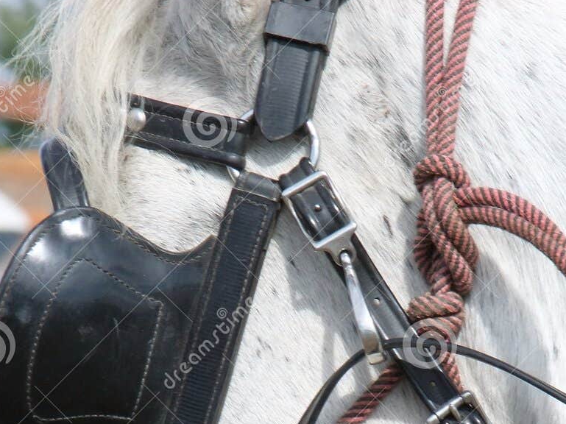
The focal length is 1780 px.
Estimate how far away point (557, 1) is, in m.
1.006
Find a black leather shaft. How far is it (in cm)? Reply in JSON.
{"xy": [204, 374], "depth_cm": 97.5}
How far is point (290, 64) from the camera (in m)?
0.978
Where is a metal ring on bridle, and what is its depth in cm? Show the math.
Location: (311, 146)
Edges: (226, 167), (319, 140)
Size in pixels = √((319 − 226)² + (167 − 140)²) = 97 px
Real size ≈ 5.3 cm
Depth = focal length × real size / size in pixels = 1780 × 5.3 / 97 = 97.3 cm
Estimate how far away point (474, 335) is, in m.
0.981
